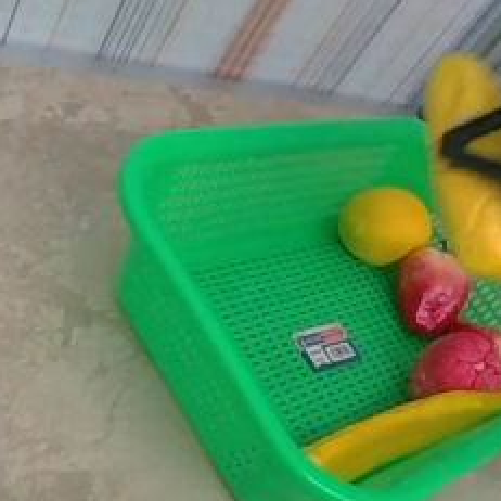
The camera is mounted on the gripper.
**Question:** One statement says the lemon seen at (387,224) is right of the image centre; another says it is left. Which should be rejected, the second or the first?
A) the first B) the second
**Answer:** B

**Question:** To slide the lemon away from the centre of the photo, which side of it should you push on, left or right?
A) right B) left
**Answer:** B

